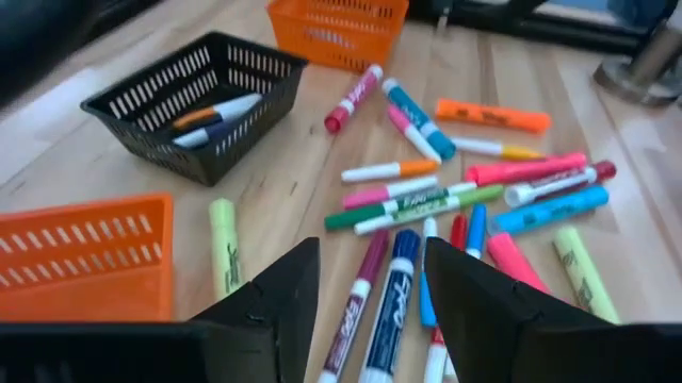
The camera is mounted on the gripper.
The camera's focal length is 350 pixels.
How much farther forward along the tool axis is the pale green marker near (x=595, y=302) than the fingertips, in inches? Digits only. 4
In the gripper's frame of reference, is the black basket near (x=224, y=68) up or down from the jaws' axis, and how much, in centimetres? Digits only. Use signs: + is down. -6
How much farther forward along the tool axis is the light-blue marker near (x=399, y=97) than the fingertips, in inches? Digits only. 11
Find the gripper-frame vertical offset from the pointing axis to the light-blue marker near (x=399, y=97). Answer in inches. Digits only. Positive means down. -1
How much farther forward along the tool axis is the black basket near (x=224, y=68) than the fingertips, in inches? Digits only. 11
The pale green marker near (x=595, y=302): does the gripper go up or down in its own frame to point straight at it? down
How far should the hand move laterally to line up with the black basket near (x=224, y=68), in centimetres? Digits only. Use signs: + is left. 14
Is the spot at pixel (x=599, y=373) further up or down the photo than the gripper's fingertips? Down.
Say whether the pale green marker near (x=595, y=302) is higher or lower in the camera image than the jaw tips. Lower.
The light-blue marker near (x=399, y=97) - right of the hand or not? Yes.
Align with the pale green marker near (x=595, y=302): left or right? right
